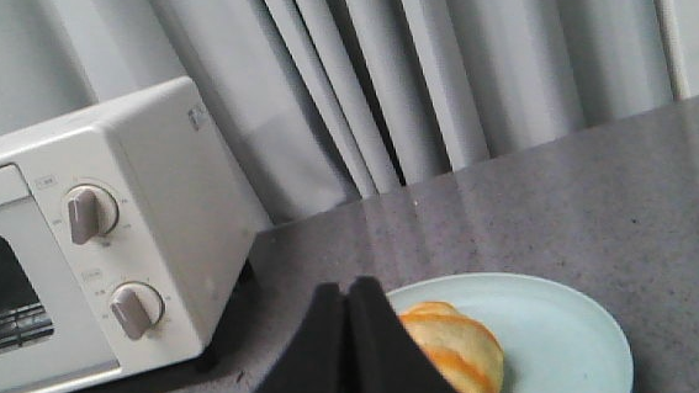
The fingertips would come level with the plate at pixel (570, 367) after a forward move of 169 mm.
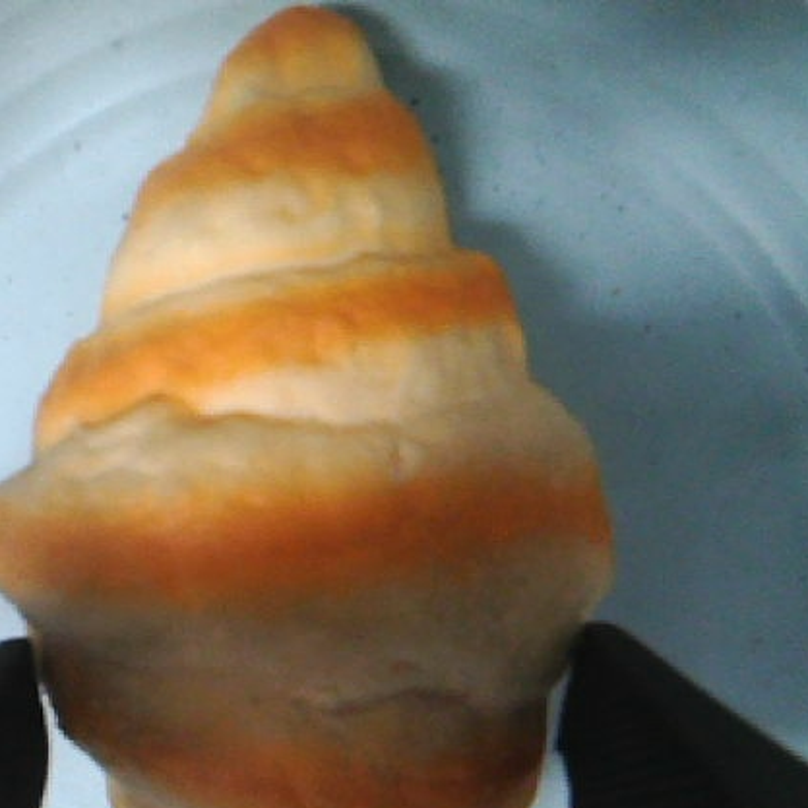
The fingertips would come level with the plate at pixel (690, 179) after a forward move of 47 mm.
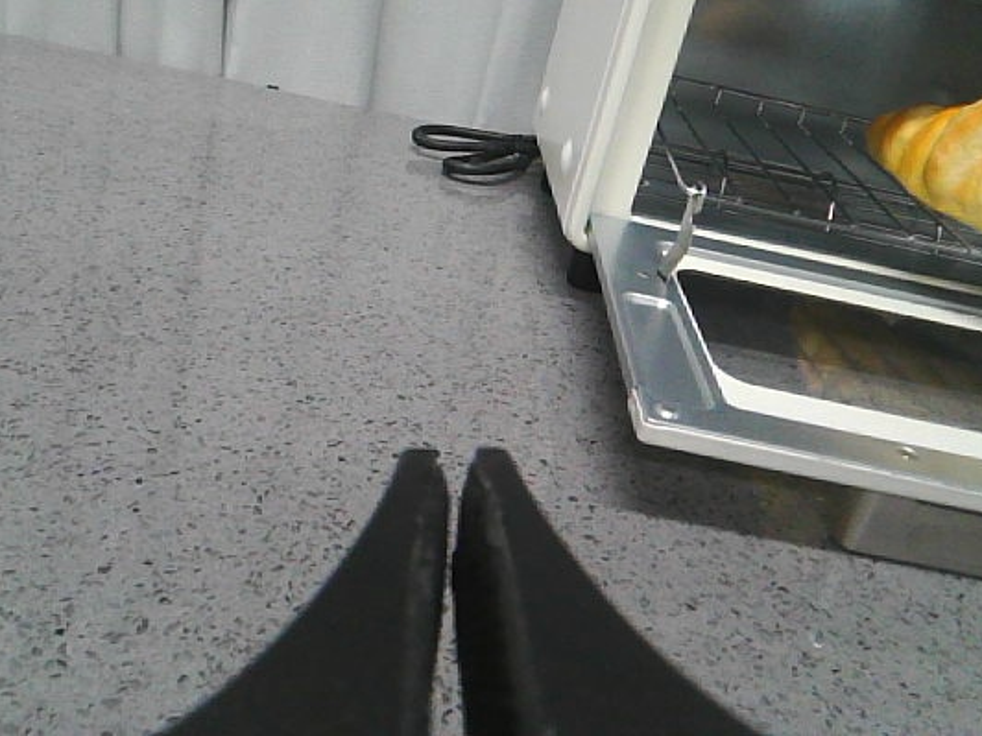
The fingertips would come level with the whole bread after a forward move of 266 mm.
